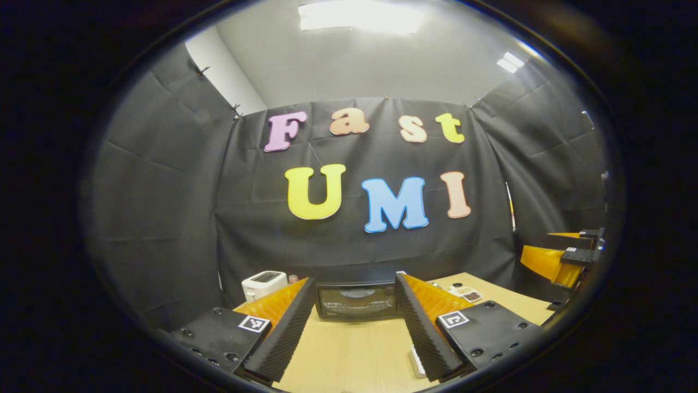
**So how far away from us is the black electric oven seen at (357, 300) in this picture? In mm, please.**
508 mm

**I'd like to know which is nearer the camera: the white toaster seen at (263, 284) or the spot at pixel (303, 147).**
The white toaster seen at (263, 284)

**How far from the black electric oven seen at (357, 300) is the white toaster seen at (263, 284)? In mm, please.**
363 mm

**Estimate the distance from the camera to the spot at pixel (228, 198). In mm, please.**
914 mm

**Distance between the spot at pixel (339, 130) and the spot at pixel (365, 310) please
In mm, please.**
1089 mm

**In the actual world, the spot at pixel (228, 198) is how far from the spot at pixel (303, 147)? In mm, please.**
608 mm

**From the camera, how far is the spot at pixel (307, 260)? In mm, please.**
880 mm

